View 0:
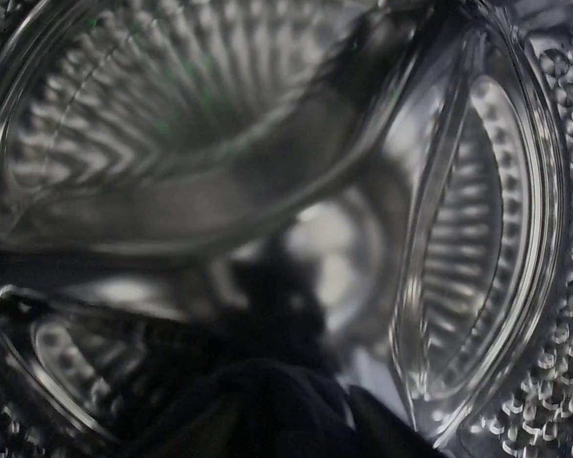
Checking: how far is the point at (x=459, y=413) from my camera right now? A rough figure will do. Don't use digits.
Eighteen centimetres.
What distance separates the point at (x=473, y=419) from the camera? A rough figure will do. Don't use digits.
Seventeen centimetres.
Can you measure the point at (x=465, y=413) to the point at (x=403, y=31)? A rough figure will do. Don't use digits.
Thirty-four centimetres.
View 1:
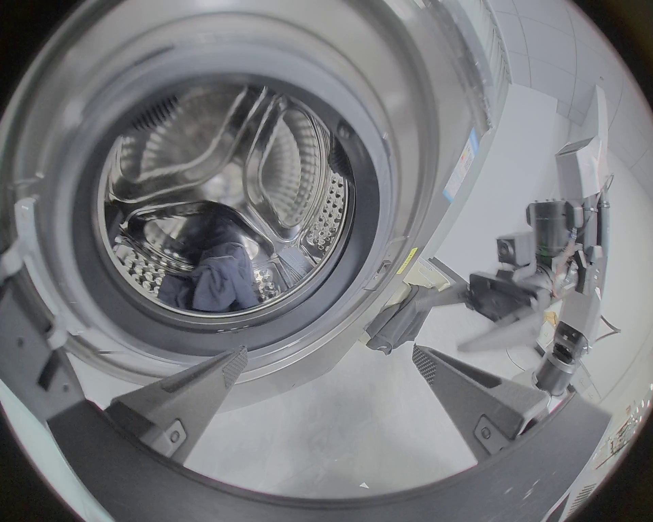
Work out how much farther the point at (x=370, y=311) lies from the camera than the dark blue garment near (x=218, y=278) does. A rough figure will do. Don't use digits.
Nine centimetres.
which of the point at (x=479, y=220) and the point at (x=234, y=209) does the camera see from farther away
The point at (x=479, y=220).
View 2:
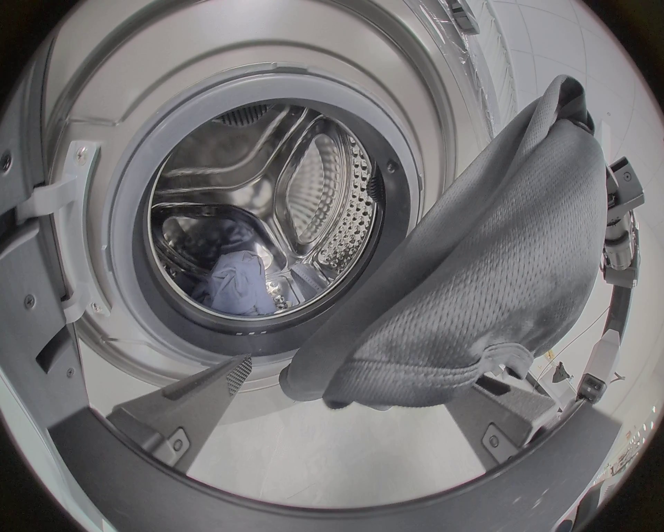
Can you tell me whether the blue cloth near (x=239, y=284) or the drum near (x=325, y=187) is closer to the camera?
The blue cloth.
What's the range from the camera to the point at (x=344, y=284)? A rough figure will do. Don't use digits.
Thirty-two centimetres.
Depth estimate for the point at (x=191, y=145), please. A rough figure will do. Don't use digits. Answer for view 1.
Twenty-five centimetres.
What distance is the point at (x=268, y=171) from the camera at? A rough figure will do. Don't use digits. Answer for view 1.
Thirty-seven centimetres.
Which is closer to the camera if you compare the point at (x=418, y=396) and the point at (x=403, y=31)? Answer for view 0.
The point at (x=403, y=31).
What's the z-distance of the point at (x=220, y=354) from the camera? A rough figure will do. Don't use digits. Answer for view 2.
Eighteen centimetres.
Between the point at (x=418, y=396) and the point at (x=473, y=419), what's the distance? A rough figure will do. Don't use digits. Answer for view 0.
Nine centimetres.
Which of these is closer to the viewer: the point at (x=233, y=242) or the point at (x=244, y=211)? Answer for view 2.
The point at (x=244, y=211).
